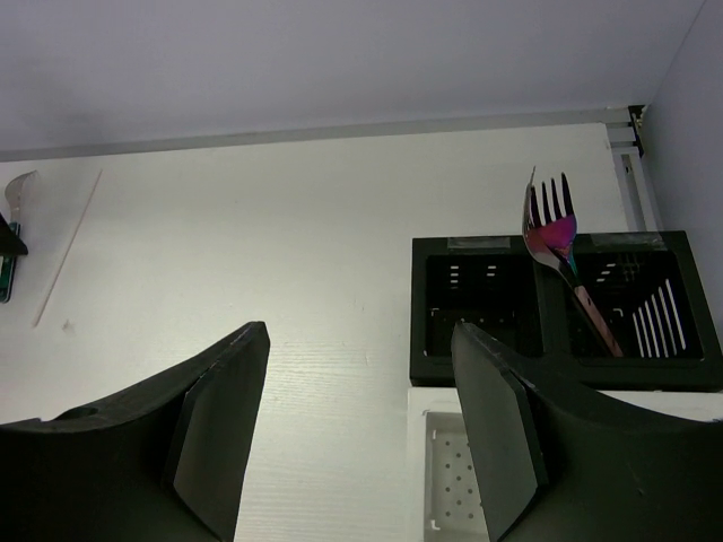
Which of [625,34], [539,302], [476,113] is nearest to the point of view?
[539,302]

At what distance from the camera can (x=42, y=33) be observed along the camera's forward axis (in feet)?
1.637

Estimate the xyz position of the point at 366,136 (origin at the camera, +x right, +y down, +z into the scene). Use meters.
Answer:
(0.011, -0.169, 0.565)

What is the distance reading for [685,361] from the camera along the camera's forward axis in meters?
0.263

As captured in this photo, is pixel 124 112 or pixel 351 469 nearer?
pixel 351 469

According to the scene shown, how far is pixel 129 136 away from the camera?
0.637m

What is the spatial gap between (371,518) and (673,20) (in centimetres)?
54.4

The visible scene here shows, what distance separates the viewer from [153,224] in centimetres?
56.0

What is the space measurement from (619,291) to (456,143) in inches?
10.34

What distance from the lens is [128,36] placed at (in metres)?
0.493

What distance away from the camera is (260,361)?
141mm

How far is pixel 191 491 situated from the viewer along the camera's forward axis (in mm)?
85

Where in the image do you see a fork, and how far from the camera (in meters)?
(556, 232), 0.296 meters

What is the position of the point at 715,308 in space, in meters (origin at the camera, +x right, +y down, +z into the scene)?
(0.323, 0.036, 0.396)

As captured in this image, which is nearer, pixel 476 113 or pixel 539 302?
pixel 539 302

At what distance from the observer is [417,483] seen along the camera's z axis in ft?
0.855

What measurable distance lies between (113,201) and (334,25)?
0.367 m

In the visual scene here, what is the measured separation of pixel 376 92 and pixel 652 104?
0.320m
